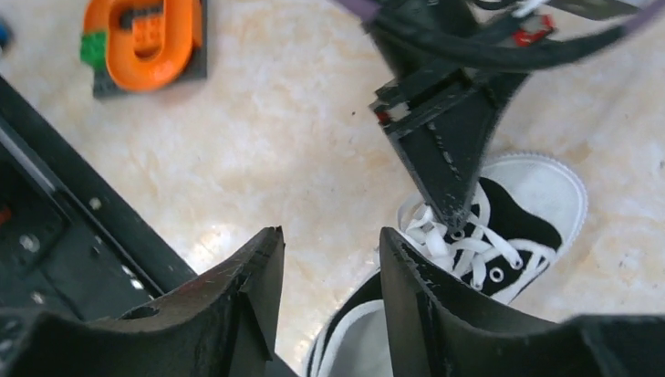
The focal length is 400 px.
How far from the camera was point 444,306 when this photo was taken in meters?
0.08

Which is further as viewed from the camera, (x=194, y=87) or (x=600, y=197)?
(x=194, y=87)

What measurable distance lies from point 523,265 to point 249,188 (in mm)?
233

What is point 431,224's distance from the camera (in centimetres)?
25.8

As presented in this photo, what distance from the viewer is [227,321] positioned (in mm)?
78

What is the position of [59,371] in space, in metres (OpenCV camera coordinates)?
(-0.025, 0.017, 0.037)

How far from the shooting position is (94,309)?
36.6cm

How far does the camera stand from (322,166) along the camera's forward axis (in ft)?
1.15

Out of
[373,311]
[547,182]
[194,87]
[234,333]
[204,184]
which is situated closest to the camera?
[234,333]

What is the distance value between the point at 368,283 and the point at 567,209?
0.14m

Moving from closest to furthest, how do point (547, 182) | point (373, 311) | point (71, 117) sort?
point (373, 311), point (547, 182), point (71, 117)

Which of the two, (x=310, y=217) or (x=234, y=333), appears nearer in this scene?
(x=234, y=333)

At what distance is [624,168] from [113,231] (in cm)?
45.2

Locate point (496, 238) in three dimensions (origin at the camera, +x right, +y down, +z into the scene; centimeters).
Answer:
(10.7, 3.3, 25.5)

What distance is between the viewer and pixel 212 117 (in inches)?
15.26

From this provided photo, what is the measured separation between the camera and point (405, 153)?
0.23 m

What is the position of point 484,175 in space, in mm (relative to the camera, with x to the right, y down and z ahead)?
(109, -9, 280)

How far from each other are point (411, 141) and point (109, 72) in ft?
1.07

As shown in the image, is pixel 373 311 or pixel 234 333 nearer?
pixel 234 333

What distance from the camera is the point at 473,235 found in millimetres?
261

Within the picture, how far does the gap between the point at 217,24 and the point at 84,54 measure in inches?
5.44

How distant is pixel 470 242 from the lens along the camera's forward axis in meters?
0.26

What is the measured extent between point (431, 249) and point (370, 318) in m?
0.06
